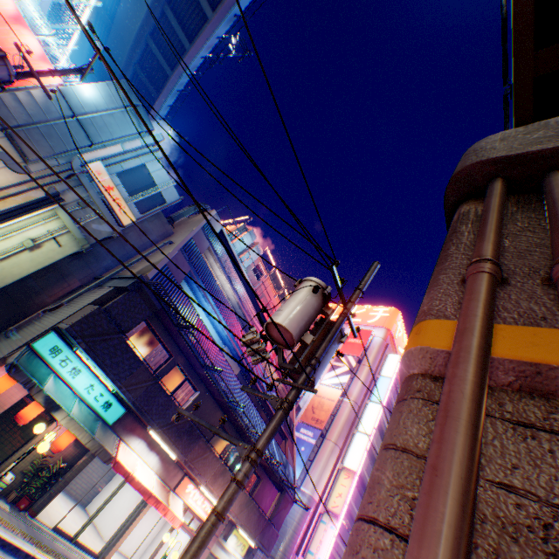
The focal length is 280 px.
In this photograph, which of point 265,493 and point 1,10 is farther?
point 265,493

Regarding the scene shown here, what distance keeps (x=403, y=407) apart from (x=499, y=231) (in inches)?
80.2

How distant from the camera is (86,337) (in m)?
9.68

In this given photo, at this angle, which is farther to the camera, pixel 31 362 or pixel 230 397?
pixel 230 397

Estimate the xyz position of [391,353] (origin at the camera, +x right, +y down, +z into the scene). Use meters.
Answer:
(14.00, 9.21, 34.88)

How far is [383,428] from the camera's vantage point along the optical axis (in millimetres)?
32594

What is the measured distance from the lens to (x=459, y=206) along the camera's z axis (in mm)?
4109

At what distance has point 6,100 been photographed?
9969 mm

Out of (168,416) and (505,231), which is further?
(168,416)

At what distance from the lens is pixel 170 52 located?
2506 centimetres

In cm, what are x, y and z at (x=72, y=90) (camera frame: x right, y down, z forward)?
(-848, -773, 1142)

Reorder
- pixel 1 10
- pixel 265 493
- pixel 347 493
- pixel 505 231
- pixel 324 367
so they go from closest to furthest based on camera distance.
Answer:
pixel 505 231 < pixel 324 367 < pixel 1 10 < pixel 265 493 < pixel 347 493

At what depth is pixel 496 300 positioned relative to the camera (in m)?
2.27

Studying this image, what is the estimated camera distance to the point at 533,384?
171 cm

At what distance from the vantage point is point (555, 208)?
2.63m

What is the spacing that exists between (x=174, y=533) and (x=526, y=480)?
2069 centimetres

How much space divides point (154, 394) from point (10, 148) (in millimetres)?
10804

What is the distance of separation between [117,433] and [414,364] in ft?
44.8

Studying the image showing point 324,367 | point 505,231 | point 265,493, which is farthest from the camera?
point 265,493

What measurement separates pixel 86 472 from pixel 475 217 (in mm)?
21709

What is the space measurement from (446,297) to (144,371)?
11.6 meters

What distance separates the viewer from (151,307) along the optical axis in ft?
37.8

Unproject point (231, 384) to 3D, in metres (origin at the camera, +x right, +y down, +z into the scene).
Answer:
(-2.64, 5.73, 15.22)
